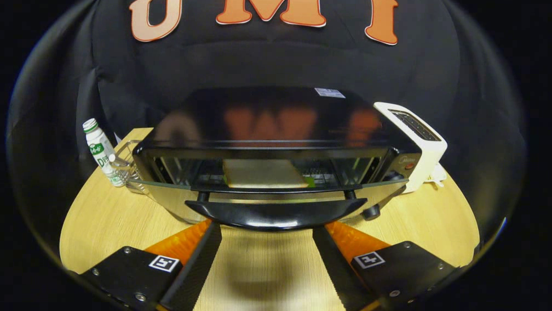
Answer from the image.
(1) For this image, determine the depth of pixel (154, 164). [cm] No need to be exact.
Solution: 16 centimeters.
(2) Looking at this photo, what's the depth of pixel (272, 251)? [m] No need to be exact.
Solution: 0.24 meters.
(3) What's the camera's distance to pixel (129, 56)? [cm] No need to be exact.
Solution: 43 centimeters.
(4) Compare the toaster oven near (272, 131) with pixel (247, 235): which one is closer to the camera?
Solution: The toaster oven near (272, 131).
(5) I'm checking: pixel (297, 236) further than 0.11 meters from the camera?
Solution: Yep.
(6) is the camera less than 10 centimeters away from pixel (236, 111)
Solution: Nope.
